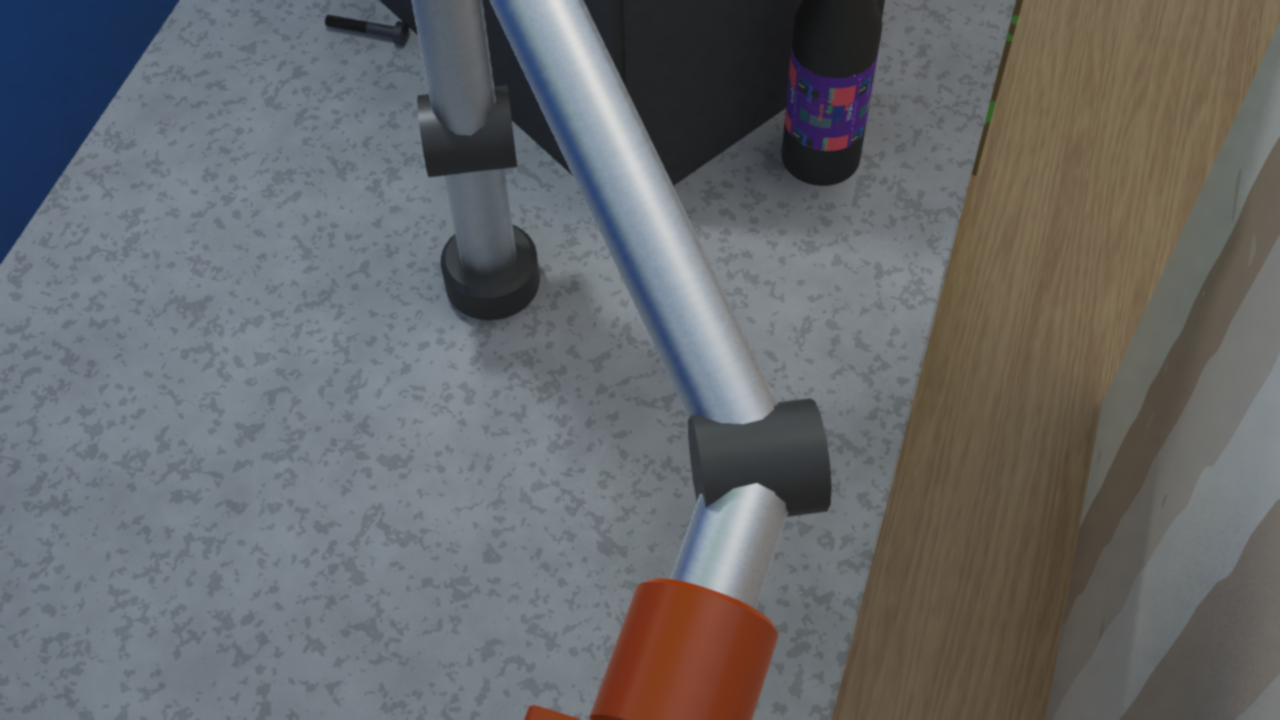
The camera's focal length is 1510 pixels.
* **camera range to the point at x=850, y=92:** 1.043 m.
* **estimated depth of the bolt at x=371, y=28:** 1.203 m.
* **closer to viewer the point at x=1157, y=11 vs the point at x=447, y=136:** The point at x=447, y=136.
